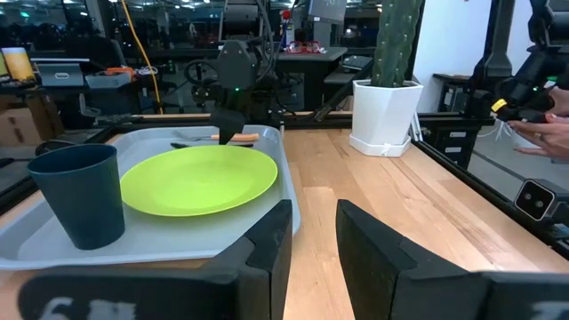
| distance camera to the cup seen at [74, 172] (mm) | 281 |
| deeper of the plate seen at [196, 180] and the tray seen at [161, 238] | plate |
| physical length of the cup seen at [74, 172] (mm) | 119 |
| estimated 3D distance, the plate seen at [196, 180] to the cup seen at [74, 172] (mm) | 208 |
